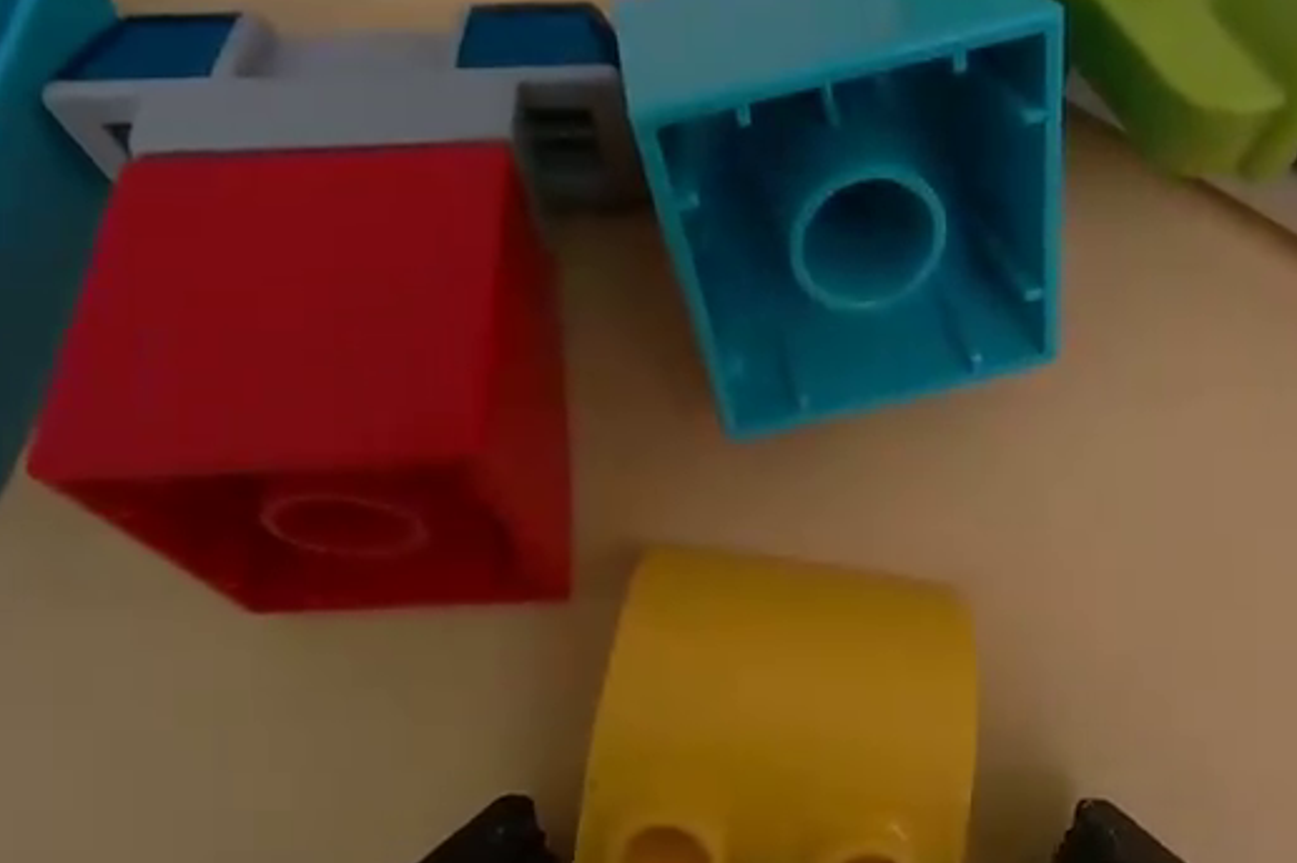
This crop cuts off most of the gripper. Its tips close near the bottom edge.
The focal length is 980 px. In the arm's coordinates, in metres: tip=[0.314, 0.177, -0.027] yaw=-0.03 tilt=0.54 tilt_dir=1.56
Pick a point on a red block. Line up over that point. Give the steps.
Red block: pixel (327, 367)
Spot straight below the gripper: (801, 854)
Offset right in the image ≈ -0.032 m
Offset up in the image ≈ 0.041 m
Image right, in the arm's axes = (cos(yaw), sin(yaw)) = (cos(-0.03), sin(-0.03)) = (1.000, -0.030)
Image up, in the arm's axes = (-sin(yaw), cos(yaw)) = (0.030, 1.000)
Move = offset right · image right + offset up · image up = -0.032 · (1.000, -0.030) + 0.041 · (0.030, 1.000) = (-0.031, 0.042) m
Goal = tip + move = (0.314, 0.177) + (-0.031, 0.042) = (0.283, 0.219) m
Distance to move = √((-0.031)² + 0.042²) = 0.052 m
Lined up before the move (within 0.02 m)? 0.052 ≥ 0.02, so no
